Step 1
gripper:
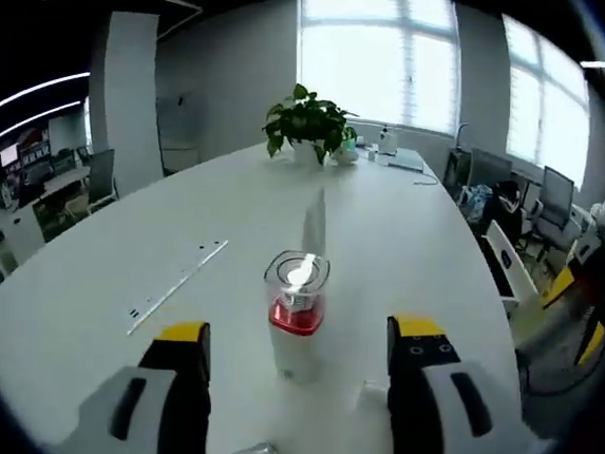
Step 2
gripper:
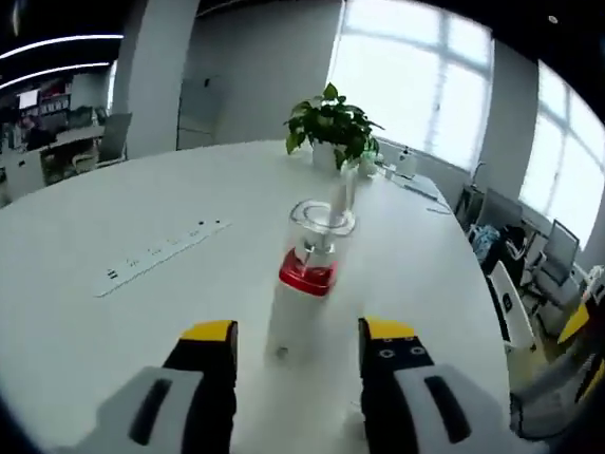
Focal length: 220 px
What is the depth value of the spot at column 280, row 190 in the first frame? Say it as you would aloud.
two feet
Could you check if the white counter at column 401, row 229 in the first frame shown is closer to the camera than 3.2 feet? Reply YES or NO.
YES
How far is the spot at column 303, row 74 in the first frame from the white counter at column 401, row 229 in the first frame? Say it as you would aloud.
seven feet
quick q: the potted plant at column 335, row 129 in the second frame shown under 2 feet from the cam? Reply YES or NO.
NO
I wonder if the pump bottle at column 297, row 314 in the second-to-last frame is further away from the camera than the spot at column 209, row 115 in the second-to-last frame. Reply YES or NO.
NO
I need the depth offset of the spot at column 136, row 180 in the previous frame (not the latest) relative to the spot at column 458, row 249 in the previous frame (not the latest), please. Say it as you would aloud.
six feet
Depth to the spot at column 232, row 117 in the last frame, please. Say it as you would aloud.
nine feet
